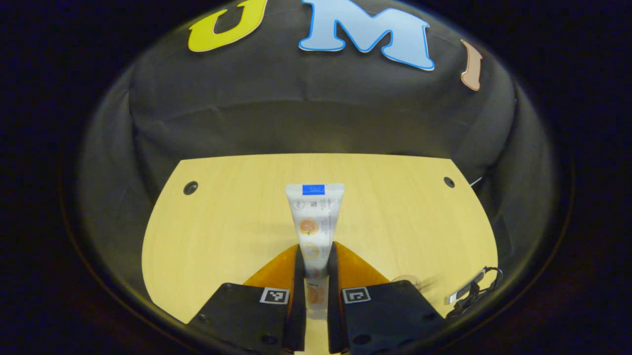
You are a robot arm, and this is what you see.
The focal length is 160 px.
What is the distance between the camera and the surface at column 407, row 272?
Estimated at 25 cm.
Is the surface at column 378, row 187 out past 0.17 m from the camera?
yes
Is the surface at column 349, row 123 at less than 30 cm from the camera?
no
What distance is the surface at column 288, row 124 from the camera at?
The depth is 43 cm.
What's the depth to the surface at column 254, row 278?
About 8 cm.
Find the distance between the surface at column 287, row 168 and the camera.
About 46 cm from the camera.
